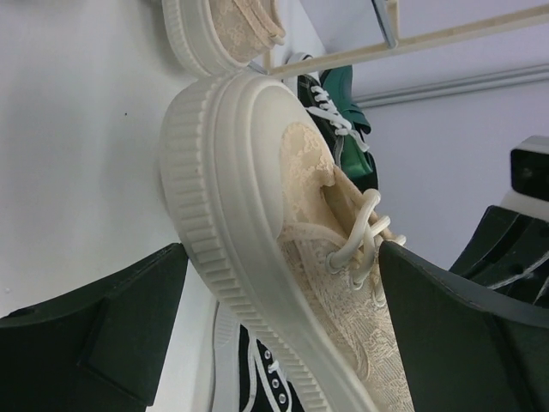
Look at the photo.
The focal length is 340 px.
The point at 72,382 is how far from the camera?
Maybe 71 millimeters.

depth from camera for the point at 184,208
Around 123 millimeters.

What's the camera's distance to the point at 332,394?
Looks like 145 millimeters.

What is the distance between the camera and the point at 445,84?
839 millimeters, roughly.

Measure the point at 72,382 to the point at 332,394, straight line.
That's roughly 110 millimeters.

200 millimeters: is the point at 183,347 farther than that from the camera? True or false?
true

